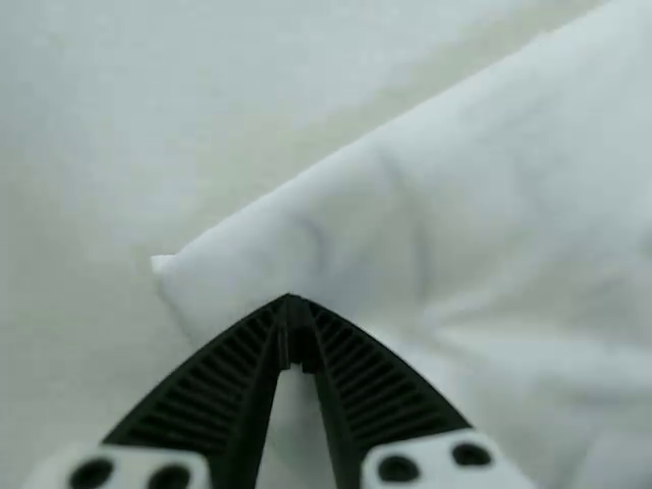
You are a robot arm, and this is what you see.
Estimate how far from the lens the white shirt at pixel (458, 193) is. [cm] Just the number.

14.0

Between the white shirt at pixel (458, 193) and the surface at (326, 365), what's the distance? [cm] Just the number.

6.9

Report the depth value at the surface at (38, 127). [cm] Just the number.

14.1

Is the surface at (462, 26) farther from the camera than the surface at (25, 346)? Reply YES or NO.

NO

